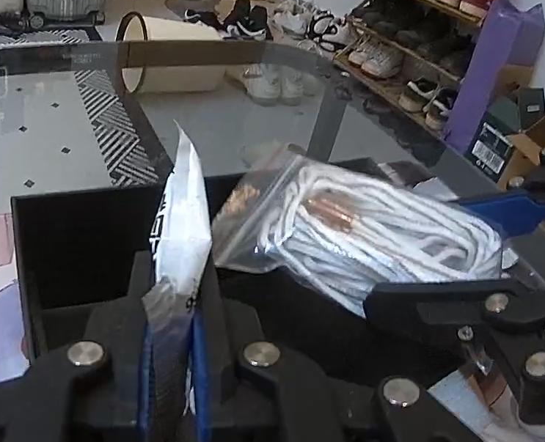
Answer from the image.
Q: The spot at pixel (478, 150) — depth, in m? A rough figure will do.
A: 1.37 m
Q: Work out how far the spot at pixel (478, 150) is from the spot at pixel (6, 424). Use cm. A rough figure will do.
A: 152 cm
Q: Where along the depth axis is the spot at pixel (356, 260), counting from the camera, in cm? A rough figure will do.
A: 15 cm
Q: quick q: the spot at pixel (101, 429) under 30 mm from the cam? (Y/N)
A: N
